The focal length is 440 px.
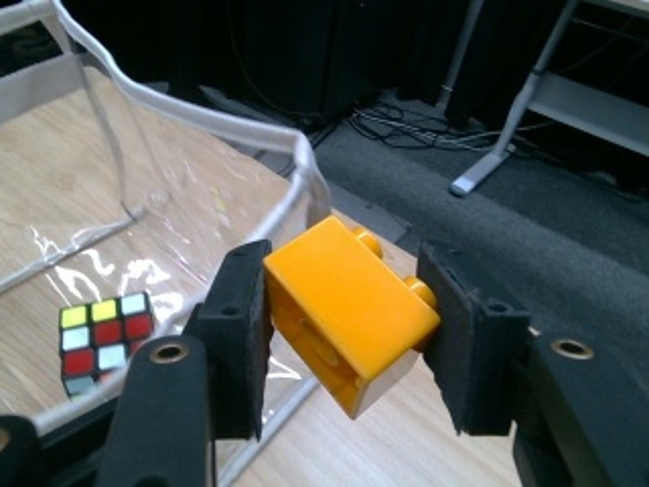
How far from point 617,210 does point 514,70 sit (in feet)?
2.262

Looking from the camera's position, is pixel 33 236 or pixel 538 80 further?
pixel 538 80

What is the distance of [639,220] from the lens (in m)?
1.720

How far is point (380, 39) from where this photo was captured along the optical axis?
1767mm

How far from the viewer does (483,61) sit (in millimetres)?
1823

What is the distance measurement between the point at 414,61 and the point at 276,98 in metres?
0.751

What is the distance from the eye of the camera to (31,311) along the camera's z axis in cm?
33.6

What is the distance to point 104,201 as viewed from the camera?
0.437m

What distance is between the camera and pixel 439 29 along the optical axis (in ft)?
6.352

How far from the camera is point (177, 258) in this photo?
15.69 inches

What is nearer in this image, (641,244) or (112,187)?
(112,187)

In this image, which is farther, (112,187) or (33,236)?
(112,187)

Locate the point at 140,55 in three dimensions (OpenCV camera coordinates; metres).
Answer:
(-0.648, -0.662, 1.527)

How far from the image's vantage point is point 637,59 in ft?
5.076

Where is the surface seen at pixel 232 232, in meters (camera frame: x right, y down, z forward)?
(-0.092, -0.011, 0.434)

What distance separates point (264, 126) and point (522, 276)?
138.6cm

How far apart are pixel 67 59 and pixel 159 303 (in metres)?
0.192
